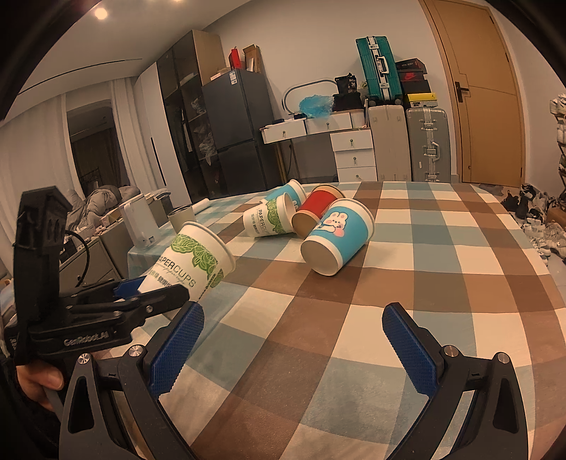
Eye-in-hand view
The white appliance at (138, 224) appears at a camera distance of 0.76 m.
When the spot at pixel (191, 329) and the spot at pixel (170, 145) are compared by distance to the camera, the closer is the spot at pixel (191, 329).
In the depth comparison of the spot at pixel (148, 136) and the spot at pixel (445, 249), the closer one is the spot at pixel (445, 249).
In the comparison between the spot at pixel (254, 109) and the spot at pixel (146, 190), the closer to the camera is the spot at pixel (254, 109).
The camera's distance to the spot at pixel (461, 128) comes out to 1.52 m.
